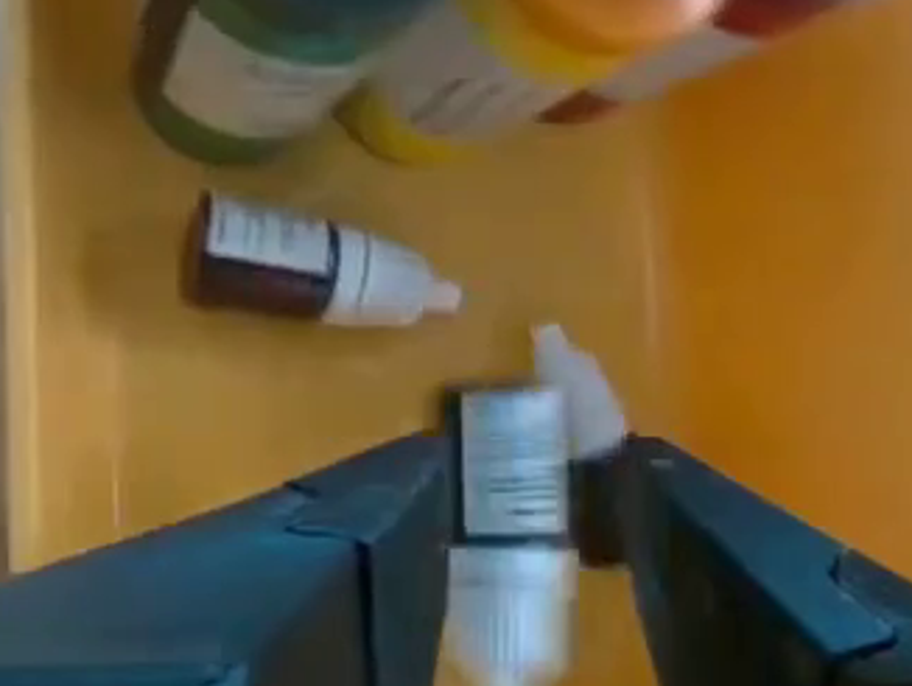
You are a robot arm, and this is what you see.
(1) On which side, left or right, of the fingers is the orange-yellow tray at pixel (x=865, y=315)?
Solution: right
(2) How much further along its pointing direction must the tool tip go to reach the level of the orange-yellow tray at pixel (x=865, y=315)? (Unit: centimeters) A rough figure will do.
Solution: 5cm
